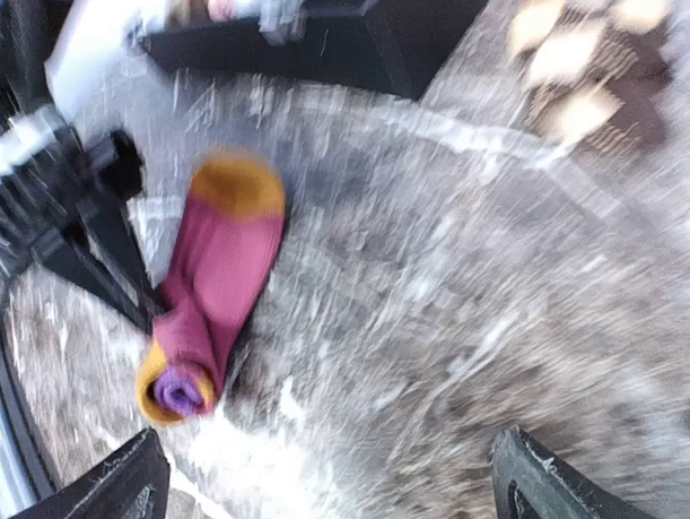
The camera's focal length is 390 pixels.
**Estimate the distance from the camera to the spot at pixel (x=226, y=495). Use centimetres.**
16.0cm

**Find the distance between the spot at pixel (x=104, y=482) and the camera. Use centimetres.**
6.2cm

**Can you see whether the spot at pixel (x=261, y=288) or the spot at pixel (x=132, y=44) is farther from the camera?**
the spot at pixel (x=132, y=44)

